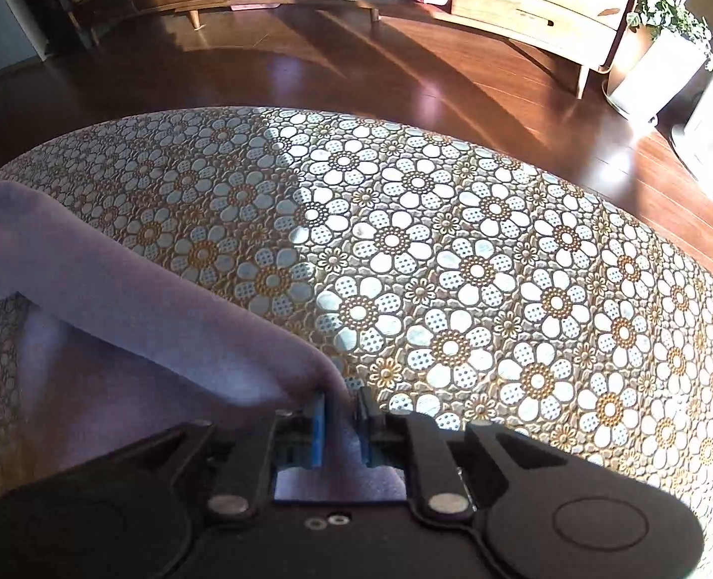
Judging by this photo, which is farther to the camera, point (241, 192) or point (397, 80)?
point (397, 80)

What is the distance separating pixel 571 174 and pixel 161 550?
108.3cm

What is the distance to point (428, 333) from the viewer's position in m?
0.180

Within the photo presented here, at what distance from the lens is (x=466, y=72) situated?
103.7 centimetres

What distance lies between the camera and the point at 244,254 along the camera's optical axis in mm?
203

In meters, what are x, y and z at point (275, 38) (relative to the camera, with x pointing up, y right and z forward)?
(0.971, -0.299, 1.172)

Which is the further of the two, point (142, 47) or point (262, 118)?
point (142, 47)

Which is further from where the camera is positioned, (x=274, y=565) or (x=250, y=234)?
(x=250, y=234)

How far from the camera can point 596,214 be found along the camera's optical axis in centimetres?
20.7

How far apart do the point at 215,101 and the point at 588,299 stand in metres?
1.171

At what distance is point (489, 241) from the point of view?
20.0 cm

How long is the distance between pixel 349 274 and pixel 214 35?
1625 mm

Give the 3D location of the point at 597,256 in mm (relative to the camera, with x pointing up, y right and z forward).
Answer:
(22, 149, 194)

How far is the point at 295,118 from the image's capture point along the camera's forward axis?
0.819 feet

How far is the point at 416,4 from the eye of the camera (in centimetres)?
97.1

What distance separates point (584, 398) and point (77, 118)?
174.6 centimetres

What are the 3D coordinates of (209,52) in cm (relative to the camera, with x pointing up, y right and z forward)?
(94.6, -56.6, 116.9)

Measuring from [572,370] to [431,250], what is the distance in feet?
0.329

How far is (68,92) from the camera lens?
4.012 feet

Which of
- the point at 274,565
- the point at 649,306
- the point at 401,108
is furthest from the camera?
the point at 401,108

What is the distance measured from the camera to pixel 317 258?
199 mm

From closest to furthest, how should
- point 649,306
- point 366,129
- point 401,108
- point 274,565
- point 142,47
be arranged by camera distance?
point 274,565 → point 649,306 → point 366,129 → point 401,108 → point 142,47
